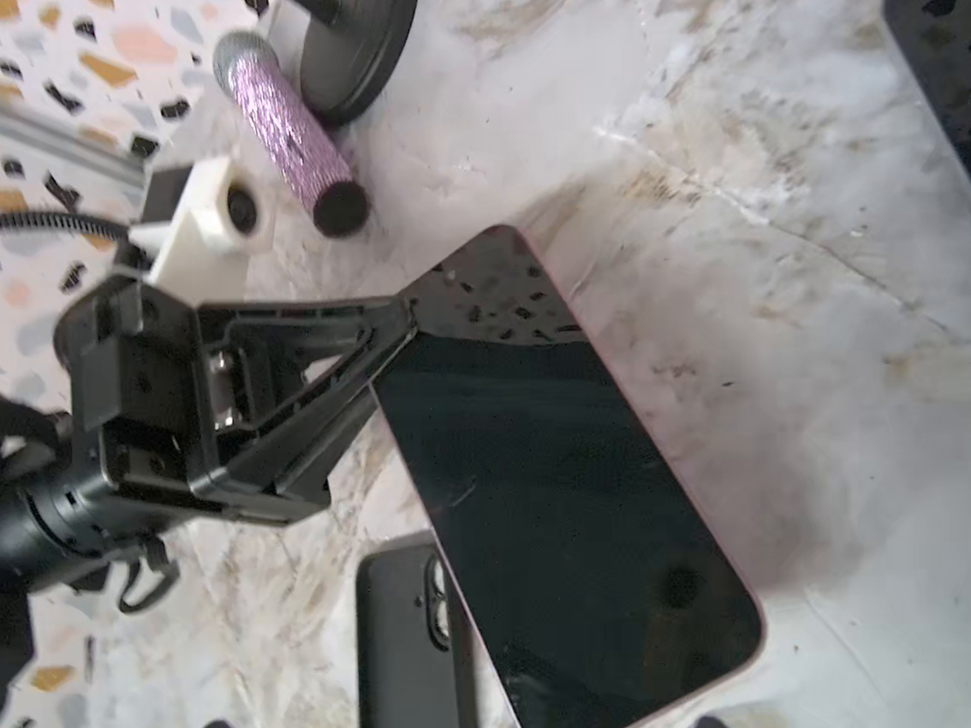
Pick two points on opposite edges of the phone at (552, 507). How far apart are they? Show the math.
Actual span: about 14.4 cm
Endpoints: (426, 273), (662, 709)
Span in the image = sqrt((662 - 426)^2 + (709 - 273)^2) = 496 px
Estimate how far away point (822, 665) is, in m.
0.160
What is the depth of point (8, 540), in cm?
22.1
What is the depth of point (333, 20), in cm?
37.6
